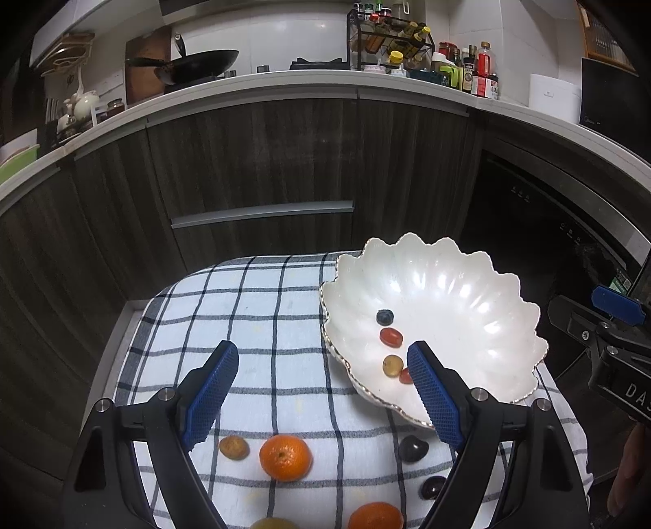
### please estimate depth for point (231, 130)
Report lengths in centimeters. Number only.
54.4

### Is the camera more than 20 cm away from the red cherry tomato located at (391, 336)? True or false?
true

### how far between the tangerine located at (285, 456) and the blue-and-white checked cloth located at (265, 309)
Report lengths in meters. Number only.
0.207

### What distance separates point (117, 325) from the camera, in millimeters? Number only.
781

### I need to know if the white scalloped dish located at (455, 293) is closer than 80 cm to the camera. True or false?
true

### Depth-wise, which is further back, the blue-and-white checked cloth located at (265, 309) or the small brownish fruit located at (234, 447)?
blue-and-white checked cloth

